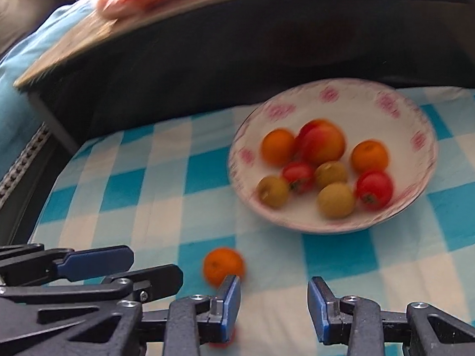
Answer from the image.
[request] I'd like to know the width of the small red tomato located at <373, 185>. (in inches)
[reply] roughly 1.1 inches
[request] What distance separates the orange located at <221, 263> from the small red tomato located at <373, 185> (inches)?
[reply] roughly 4.9 inches
